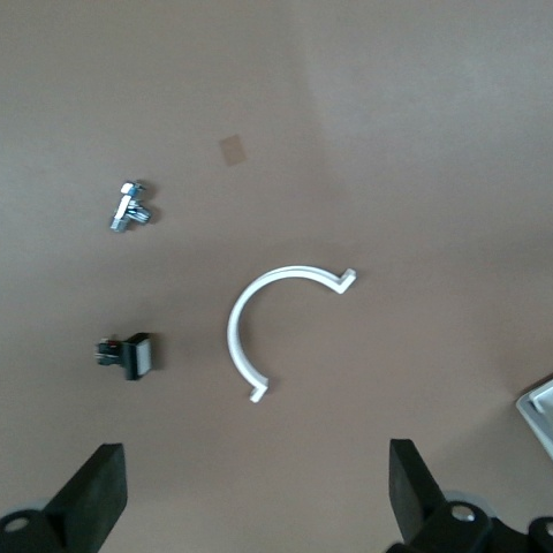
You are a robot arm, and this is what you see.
- required lateral move for the white curved strip: right
- vertical gripper jog to the white curved strip in wrist frame (inches): 1.1 up
- the white curved strip forward separation from the gripper tips along the approach axis (inches): 13.5
